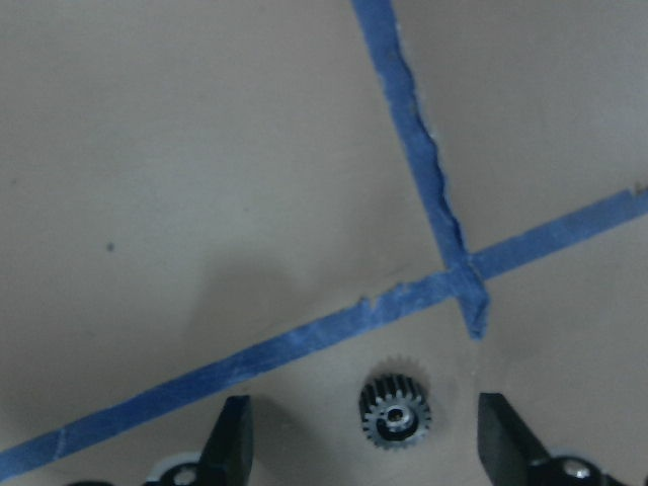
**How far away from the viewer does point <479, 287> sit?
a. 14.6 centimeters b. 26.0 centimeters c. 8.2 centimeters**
a

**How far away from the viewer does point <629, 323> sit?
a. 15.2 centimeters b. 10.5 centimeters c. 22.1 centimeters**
a

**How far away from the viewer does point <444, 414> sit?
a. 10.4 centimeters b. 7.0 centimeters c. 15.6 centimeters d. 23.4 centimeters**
c

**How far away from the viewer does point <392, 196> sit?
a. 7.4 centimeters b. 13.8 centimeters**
b

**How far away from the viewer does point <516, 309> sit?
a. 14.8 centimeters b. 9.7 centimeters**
a

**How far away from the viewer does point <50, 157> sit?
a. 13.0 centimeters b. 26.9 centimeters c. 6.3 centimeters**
a

